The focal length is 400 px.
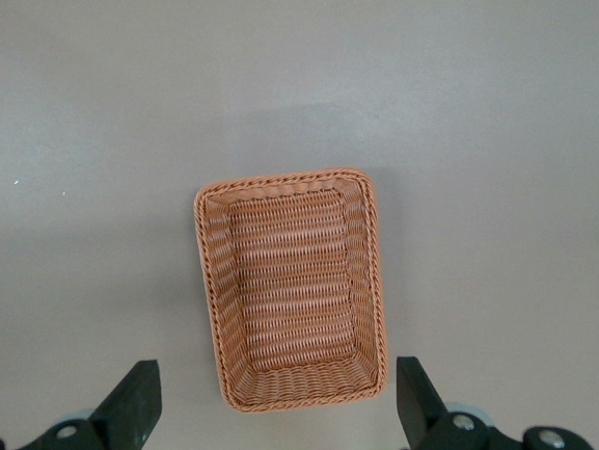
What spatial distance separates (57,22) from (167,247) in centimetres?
35.1

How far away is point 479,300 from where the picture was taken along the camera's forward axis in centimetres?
62.3

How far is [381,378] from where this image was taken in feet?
1.889

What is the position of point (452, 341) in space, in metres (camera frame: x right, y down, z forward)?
(0.242, 0.184, 0.633)

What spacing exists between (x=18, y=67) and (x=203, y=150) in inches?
11.23

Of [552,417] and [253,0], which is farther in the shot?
[552,417]

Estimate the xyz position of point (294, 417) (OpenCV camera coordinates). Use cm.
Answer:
(-0.8, 30.9, 64.7)

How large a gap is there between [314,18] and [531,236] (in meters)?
0.457

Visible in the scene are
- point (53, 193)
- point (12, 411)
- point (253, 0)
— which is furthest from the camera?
point (12, 411)

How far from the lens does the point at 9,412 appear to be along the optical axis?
2.113 feet

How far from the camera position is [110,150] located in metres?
0.586

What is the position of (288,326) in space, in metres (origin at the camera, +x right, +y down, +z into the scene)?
(-0.018, 0.158, 0.628)

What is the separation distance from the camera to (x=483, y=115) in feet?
1.896

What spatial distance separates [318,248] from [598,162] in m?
0.439

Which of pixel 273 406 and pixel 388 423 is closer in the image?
pixel 273 406

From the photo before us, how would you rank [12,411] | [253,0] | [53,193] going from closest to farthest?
[253,0] < [53,193] < [12,411]

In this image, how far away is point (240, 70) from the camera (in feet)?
1.862

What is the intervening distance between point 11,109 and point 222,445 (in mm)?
604

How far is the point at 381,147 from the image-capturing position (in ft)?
1.922

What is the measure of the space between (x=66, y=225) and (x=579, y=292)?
796 millimetres

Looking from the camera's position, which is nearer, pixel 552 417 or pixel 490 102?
pixel 490 102

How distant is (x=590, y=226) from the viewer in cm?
60.3

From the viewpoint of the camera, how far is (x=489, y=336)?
24.89 inches
